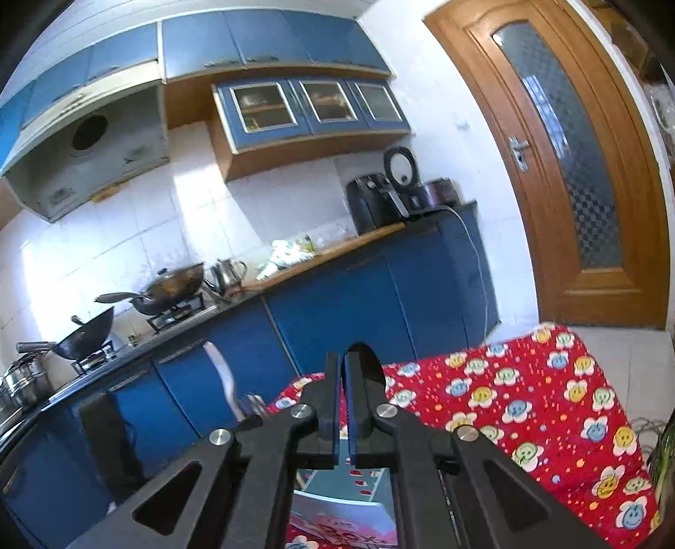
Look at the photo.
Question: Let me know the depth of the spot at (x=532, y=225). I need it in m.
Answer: Depth: 1.059 m.

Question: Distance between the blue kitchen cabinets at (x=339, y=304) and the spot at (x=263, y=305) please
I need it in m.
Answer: approx 0.256 m

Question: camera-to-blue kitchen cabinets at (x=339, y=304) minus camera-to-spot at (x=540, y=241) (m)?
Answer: Close to -0.181 m.

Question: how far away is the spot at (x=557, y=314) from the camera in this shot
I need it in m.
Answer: Somewhere near 1.057 m.

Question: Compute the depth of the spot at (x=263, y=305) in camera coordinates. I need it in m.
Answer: That's 0.740 m.

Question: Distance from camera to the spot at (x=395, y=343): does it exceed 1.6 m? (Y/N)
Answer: N

